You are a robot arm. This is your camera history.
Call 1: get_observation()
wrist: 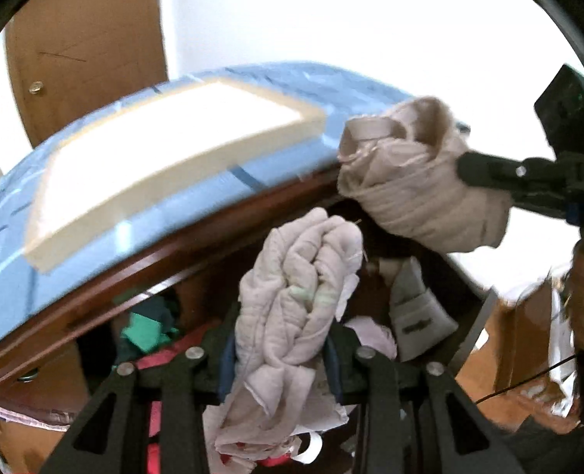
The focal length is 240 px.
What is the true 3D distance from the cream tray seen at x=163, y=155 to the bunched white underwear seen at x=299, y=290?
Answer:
About 237 millimetres apart.
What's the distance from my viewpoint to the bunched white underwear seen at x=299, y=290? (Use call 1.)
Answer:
Depth: 99 millimetres.
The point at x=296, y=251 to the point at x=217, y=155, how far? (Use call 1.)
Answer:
I'd say 139 millimetres.
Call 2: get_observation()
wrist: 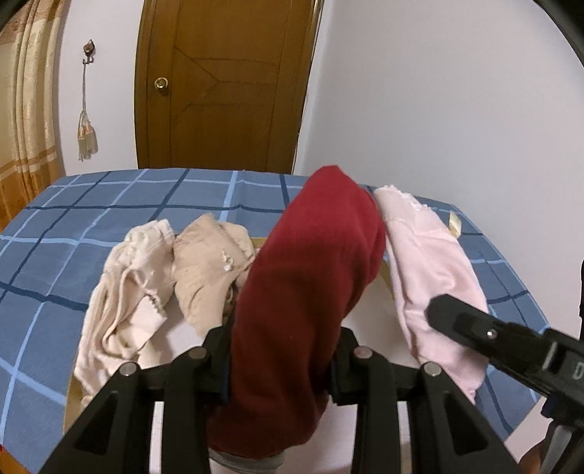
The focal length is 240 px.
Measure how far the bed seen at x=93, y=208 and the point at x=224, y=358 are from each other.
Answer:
I'd say 421 millimetres.
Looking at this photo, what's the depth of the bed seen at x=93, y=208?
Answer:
I'd say 315 millimetres.
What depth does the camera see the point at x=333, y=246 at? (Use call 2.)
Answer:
It's roughly 81 millimetres from the lens.
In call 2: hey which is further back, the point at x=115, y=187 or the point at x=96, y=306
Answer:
Farther: the point at x=115, y=187
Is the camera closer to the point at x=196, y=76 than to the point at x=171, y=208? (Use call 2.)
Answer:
no
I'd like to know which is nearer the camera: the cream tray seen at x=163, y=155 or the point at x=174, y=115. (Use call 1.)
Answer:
The cream tray seen at x=163, y=155, it seems.
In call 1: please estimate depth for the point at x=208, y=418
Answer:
Approximately 85 millimetres.
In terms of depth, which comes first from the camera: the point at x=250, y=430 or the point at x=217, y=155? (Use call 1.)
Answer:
The point at x=250, y=430 is the nearer one.
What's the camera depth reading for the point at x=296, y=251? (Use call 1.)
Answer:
Maybe 110 millimetres.
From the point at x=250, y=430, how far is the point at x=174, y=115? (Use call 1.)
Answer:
They're about 389 millimetres apart.
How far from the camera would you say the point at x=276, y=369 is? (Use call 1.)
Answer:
Roughly 85 millimetres.
